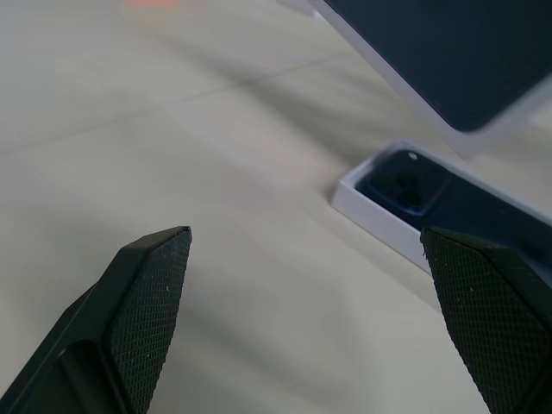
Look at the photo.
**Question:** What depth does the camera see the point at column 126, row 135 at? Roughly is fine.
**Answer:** 22 cm

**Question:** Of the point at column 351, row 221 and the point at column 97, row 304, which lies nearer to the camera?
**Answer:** the point at column 97, row 304

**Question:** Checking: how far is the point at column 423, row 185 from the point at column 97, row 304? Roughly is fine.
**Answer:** 20 cm

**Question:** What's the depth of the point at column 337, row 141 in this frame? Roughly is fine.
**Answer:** 27 cm

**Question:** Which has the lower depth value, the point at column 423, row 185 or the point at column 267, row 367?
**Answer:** the point at column 267, row 367

